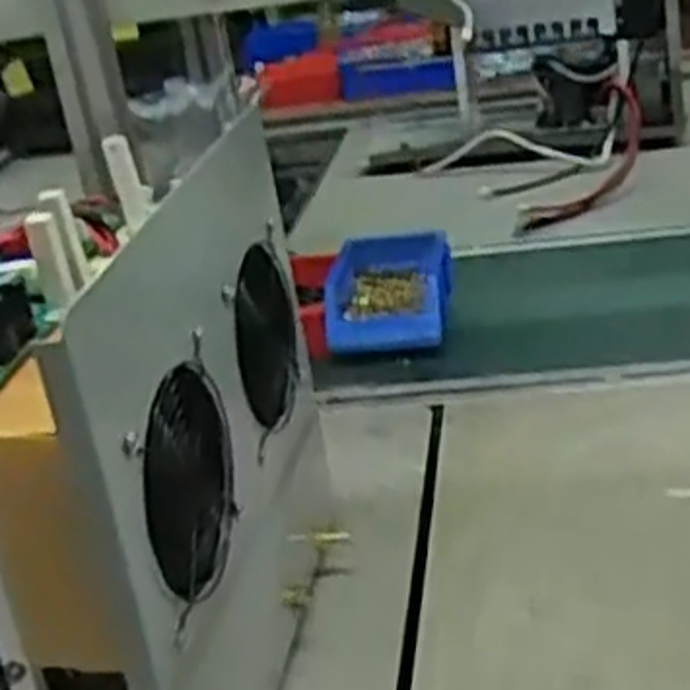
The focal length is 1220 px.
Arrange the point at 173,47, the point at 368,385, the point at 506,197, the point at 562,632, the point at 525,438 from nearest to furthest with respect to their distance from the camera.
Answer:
the point at 562,632 → the point at 525,438 → the point at 368,385 → the point at 173,47 → the point at 506,197

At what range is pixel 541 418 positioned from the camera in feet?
3.190

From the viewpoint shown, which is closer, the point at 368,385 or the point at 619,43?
the point at 368,385

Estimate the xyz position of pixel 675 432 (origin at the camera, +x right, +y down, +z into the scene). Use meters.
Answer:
(0.252, 0.066, 0.923)

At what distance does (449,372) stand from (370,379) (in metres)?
0.072

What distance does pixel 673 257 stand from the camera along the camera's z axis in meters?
1.243

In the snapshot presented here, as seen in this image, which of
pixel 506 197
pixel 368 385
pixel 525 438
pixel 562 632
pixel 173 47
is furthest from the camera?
pixel 506 197

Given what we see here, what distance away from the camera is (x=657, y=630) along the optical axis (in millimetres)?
731

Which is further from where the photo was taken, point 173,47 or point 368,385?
point 173,47

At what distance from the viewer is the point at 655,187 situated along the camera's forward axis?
4.880 ft

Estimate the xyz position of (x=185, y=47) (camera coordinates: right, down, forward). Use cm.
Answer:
(-16.0, -30.0, 121.8)

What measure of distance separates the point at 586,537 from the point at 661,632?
3.97 inches

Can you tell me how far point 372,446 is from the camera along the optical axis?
3.193 feet

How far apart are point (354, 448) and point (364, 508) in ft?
0.303

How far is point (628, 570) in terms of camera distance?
30.49 inches

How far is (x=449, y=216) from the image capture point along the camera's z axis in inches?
62.23

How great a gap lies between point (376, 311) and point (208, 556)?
0.558 meters

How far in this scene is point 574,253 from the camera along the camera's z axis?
130.2cm

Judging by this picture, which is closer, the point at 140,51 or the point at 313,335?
the point at 313,335

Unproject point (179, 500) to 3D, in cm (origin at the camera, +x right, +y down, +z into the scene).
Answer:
(-7.7, 7.3, 58.3)

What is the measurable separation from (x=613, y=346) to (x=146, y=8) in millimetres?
512

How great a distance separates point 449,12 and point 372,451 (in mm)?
789

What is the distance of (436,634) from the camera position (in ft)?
2.484
